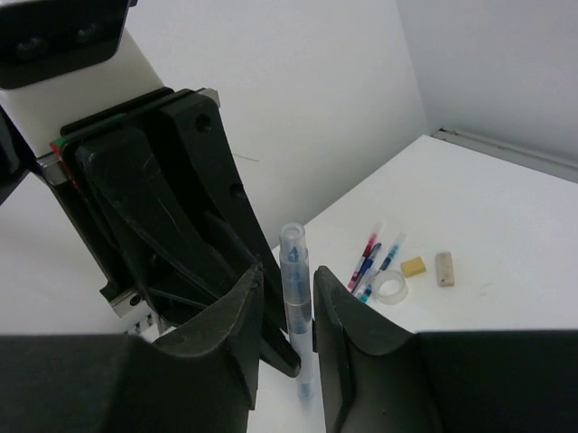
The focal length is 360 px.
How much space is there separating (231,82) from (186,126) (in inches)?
21.89

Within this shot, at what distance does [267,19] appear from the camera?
2.056ft

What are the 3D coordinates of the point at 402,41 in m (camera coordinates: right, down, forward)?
(0.234, -0.382, 0.759)

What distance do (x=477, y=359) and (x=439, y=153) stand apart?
736 millimetres

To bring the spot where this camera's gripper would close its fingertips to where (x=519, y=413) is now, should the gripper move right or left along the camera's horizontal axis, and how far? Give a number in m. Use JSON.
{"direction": "right", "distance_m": 0.021}

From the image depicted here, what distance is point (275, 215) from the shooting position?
80.8cm

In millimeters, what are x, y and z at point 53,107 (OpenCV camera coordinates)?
(-89, -41, 130)

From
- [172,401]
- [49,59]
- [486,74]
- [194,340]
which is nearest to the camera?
[172,401]

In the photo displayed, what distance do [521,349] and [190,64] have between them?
2.184 feet

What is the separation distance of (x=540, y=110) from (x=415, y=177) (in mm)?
225

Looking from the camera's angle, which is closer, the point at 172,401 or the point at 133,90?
the point at 172,401

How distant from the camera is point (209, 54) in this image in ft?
2.004

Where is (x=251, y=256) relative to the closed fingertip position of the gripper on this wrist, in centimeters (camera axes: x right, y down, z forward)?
(-1.6, -0.7, 0.6)

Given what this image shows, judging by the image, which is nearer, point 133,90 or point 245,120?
point 133,90

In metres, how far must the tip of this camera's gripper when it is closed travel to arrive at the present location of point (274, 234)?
0.685

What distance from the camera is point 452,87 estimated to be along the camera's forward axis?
73.0 cm

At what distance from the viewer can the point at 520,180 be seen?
0.566 metres

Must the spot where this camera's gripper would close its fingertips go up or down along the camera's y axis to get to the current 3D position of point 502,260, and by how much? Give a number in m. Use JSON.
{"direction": "down", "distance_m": 0.034}

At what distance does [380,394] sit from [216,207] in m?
0.112

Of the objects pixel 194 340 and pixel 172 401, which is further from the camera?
pixel 194 340

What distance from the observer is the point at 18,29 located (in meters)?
0.100

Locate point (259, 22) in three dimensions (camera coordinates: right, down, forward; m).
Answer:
(-0.060, -0.348, 0.623)

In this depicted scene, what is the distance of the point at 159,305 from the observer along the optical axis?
0.565 feet

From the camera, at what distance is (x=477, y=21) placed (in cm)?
59.1

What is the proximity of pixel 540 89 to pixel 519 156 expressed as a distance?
4.50 inches

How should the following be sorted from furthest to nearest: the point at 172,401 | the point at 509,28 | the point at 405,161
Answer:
the point at 405,161 → the point at 509,28 → the point at 172,401

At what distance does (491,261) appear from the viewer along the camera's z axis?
49.1 centimetres
